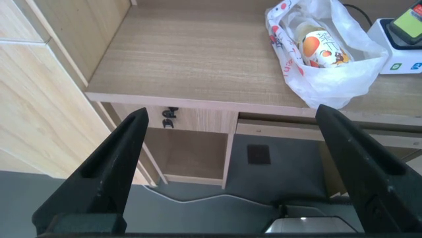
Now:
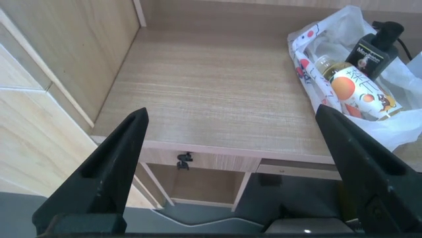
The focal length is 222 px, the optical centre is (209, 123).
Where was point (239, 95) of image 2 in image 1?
[218, 60]
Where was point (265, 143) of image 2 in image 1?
[238, 96]
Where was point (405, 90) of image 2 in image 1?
[364, 51]
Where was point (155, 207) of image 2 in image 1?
[149, 183]
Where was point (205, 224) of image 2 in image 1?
[197, 200]
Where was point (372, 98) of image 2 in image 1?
[330, 54]
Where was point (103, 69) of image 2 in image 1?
[96, 36]
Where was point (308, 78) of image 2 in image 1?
[279, 43]
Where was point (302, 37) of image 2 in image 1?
[276, 9]
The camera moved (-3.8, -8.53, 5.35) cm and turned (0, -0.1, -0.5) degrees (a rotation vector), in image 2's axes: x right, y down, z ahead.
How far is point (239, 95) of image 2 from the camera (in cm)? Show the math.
Match in image 1: (218, 60)
Lens distortion: small
Without the rotation = (218, 60) rotated by (0, 0.1, 0.5) degrees = (219, 60)
Shift in y = 60 - 95 = -35 px
Pixels from centre = 60 - 123 = -63 px
Depth = (focal length * move down - pixels from centre * move ahead) / shift = (222 * (-8.53) - (-63) * 5.35) / (-35) = (-1893.66 - (-337.05)) / (-35) = -1556.61 / (-35) = 44.5 cm
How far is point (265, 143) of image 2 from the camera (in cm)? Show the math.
Match in image 1: (238, 96)
Lens distortion: small
Without the rotation = (238, 96) rotated by (0, 0.1, 0.5) degrees = (239, 96)
Shift in y = 96 - 143 = -47 px
Pixels from centre = 96 - 123 = -27 px
Depth = (focal length * move down - pixels from centre * move ahead) / shift = (222 * (-8.53) - (-27) * 5.35) / (-47) = (-1893.66 - (-144.45)) / (-47) = -1749.21 / (-47) = 37.2 cm
